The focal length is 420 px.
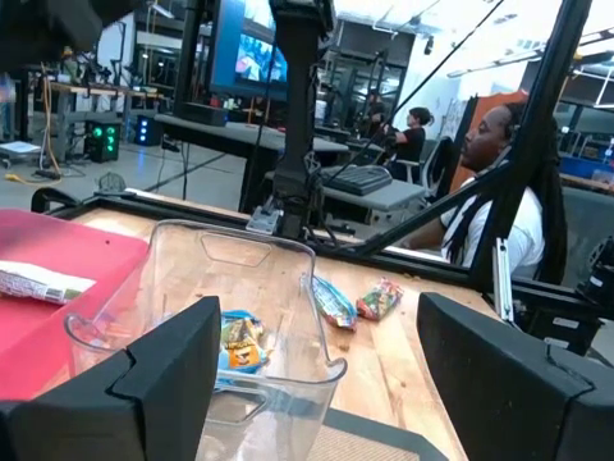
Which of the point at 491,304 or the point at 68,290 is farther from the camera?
the point at 491,304

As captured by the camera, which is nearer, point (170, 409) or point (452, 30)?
point (170, 409)

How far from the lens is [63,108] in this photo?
396.2 cm

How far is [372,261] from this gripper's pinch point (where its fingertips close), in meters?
0.673

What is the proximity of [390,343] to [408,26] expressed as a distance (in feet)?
15.832

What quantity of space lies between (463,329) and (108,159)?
16.150 ft

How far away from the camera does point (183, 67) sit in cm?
122.3

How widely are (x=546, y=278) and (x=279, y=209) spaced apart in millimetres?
920

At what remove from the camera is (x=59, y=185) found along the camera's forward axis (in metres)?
3.235

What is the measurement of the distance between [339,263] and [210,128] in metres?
0.661

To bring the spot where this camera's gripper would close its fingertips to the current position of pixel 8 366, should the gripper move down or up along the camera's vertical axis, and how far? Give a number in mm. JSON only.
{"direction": "down", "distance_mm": 72}

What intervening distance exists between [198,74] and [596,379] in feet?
4.371

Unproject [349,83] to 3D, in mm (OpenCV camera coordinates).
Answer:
(438, -1523, 4352)

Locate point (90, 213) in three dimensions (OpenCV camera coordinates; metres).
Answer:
(-0.381, -0.031, 0.700)

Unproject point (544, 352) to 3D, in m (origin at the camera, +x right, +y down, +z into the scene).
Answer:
(0.041, 0.021, 0.073)

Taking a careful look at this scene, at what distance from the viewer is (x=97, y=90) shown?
14.230 ft

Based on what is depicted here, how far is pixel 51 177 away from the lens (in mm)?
3440

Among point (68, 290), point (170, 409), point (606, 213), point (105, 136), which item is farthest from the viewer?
point (105, 136)

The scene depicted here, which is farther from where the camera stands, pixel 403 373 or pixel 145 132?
pixel 145 132

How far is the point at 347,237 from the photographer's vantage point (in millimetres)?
863

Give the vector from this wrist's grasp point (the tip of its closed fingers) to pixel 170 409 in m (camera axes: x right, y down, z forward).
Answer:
(-0.026, 0.010, -0.041)

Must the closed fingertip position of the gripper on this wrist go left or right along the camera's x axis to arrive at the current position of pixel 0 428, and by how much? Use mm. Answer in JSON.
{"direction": "left", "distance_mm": 29}

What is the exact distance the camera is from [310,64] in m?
0.622

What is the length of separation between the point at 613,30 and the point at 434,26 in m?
1.592

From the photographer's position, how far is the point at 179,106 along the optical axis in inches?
49.06

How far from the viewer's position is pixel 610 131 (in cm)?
469.8

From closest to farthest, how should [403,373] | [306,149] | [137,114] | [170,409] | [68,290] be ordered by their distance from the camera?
[170,409] → [68,290] → [403,373] → [306,149] → [137,114]
